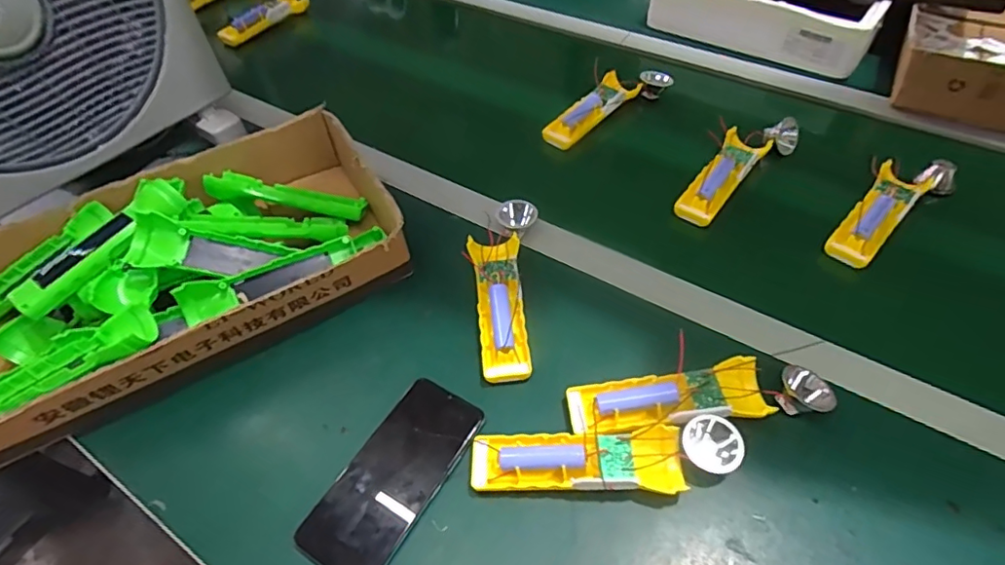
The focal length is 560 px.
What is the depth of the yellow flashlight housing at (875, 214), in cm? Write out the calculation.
Edge pixels: (939, 173), (857, 269)
Real size ≈ 13.6 cm
Apparent size = √((939 − 857)² + (269 − 173)²) = 126 px
Distance from the camera = focal length × real size / apparent size = 560 × 13.6 / 126 = 60.4 cm
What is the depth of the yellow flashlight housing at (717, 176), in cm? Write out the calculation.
Edge pixels: (767, 137), (704, 227)
Real size ≈ 12.8 cm
Apparent size = √((767 − 704)² + (227 − 137)²) = 110 px
Distance from the camera = focal length × real size / apparent size = 560 × 12.8 / 110 = 65.2 cm
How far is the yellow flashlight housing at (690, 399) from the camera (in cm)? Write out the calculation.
Edge pixels: (565, 403), (760, 386)
Real size ≈ 16.1 cm
Apparent size = √((760 − 565)² + (403 − 386)²) = 196 px
Distance from the camera = focal length × real size / apparent size = 560 × 16.1 / 196 = 46.0 cm
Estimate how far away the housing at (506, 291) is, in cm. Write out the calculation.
Edge pixels: (506, 201), (500, 384)
Real size ≈ 17.9 cm
Apparent size = √((506 − 500)² + (384 − 201)²) = 183 px
Distance from the camera = focal length × real size / apparent size = 560 × 17.9 / 183 = 54.8 cm
